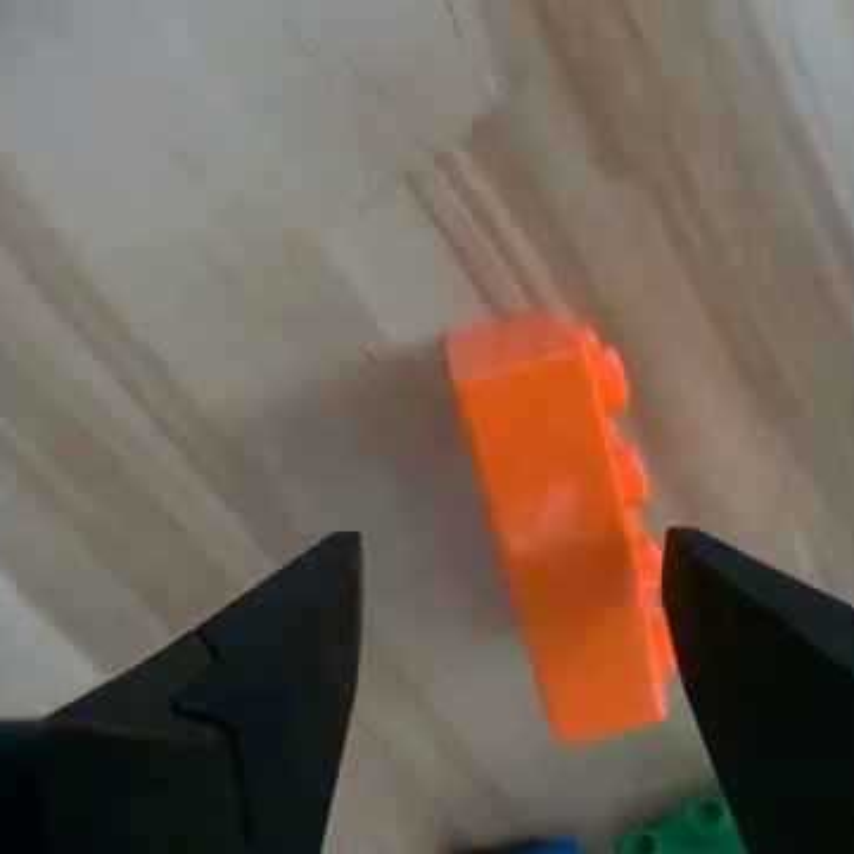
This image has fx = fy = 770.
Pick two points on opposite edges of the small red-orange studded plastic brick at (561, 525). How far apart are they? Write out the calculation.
True size ≈ 2.2 cm
Edges: (498, 542), (642, 504)
Size in the image = √((642 − 498)² + (542 − 504)²) = 149 px
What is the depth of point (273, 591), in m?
0.085
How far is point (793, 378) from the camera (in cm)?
13.8
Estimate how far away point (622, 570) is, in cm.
11.1
